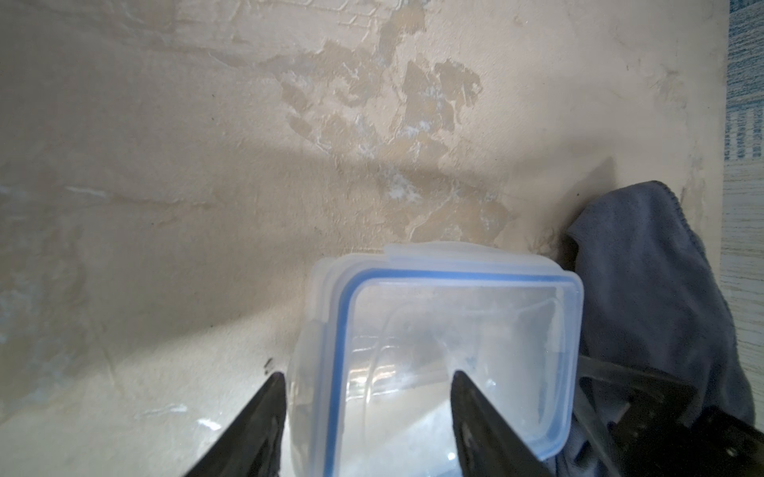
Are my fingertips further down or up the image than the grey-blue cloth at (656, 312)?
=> Down.
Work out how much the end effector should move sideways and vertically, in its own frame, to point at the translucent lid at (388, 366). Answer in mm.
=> 10 to the right and 30 down
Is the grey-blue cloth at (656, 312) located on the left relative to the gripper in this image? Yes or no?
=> No.
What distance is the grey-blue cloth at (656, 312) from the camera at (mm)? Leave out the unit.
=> 182
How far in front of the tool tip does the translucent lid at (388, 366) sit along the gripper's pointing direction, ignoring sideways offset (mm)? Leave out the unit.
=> 29
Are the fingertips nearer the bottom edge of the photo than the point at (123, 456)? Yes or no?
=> No.
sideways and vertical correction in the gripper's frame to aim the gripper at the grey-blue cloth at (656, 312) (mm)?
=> 197 to the right and 40 down
